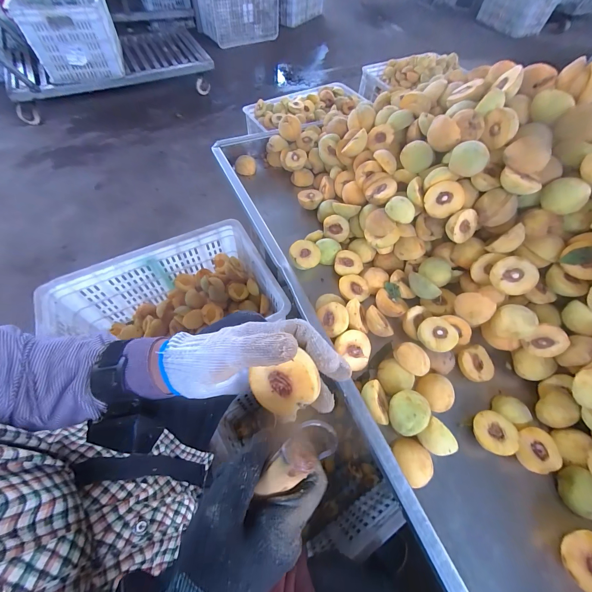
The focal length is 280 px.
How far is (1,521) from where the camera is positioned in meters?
0.185

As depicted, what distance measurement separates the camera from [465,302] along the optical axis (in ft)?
1.507

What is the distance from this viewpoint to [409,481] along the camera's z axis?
0.364 m

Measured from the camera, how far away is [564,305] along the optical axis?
454 millimetres

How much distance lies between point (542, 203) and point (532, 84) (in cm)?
22.4

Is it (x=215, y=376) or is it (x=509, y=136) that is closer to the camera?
(x=215, y=376)

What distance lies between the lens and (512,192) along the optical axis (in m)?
0.454

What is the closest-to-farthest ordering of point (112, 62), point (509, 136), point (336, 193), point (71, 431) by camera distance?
1. point (71, 431)
2. point (509, 136)
3. point (336, 193)
4. point (112, 62)

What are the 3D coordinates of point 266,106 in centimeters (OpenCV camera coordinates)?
(-11.7, -75.3, 109.9)

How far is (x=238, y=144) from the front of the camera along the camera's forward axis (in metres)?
0.713

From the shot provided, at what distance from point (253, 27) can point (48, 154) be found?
181.8cm

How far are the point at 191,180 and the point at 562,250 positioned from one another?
4.276ft

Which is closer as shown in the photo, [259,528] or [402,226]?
[259,528]

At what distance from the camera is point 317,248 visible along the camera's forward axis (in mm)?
561

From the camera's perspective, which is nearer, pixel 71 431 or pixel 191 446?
pixel 71 431

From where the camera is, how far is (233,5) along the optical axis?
192.4cm

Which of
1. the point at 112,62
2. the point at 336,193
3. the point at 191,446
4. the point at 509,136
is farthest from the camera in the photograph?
the point at 112,62

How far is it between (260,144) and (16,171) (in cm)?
135.7

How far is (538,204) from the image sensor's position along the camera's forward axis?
0.466 meters

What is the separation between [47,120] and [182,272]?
4.458 ft

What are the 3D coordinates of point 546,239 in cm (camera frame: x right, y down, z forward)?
(41.1, -9.3, 45.3)

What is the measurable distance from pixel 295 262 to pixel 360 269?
0.130 metres

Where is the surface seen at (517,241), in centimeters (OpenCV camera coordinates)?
(36.2, -9.0, 45.1)
